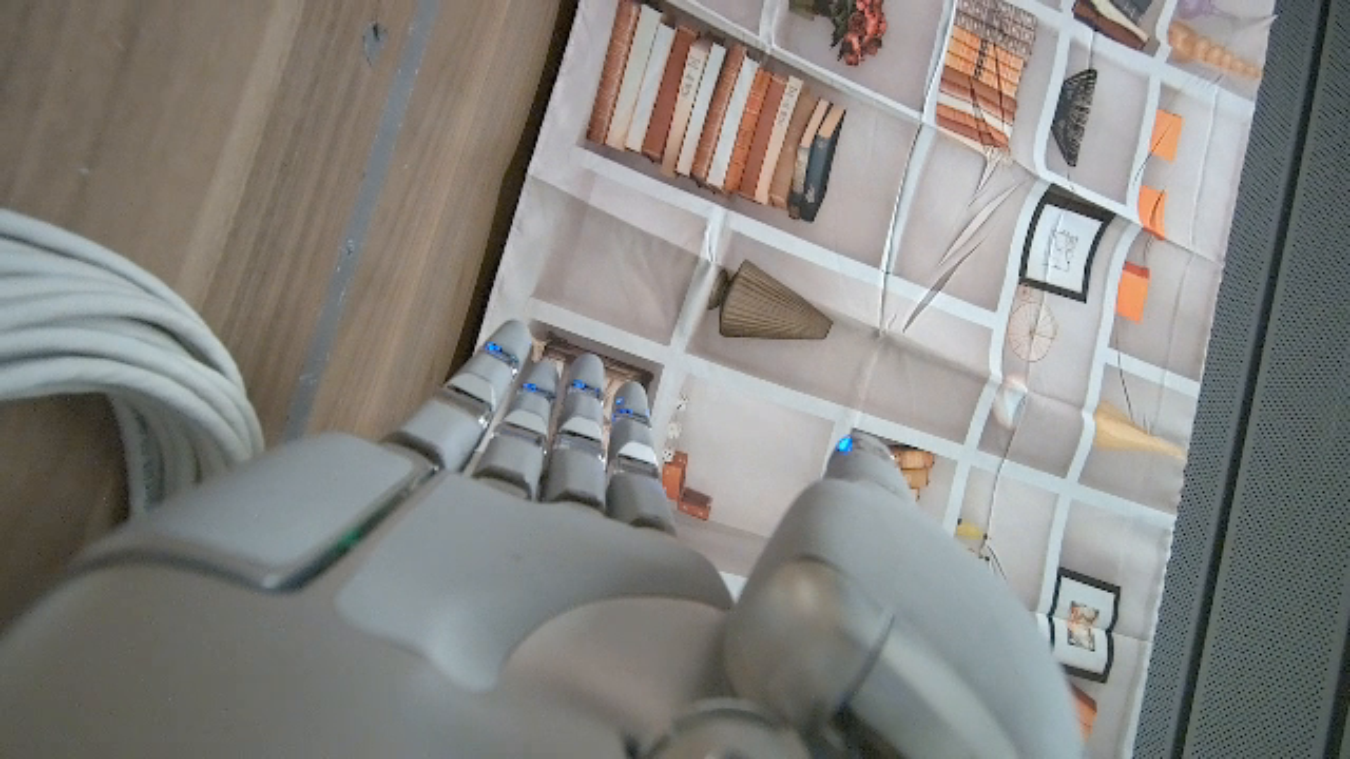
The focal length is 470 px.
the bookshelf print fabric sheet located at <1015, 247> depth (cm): 54.3
